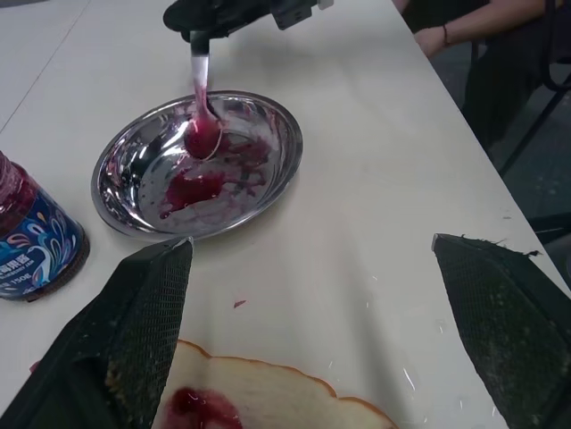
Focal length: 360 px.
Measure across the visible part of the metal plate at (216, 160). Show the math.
Actual span ≈ 13.5 cm
Edges: (94, 201), (300, 132)
Span in pixels = √((300 − 94)² + (201 − 132)²) = 217 px
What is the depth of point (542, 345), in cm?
6.1
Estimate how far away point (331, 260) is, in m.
0.20
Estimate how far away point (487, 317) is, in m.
0.08
